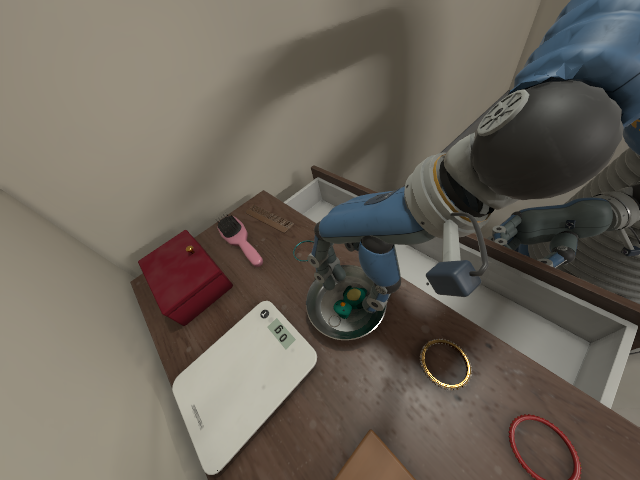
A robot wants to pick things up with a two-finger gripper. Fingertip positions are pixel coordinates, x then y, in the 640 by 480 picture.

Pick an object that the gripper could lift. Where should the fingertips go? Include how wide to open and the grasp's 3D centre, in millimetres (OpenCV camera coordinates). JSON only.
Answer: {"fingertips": [[419, 341], [473, 389]], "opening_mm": 90, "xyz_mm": [196, 195, 372]}

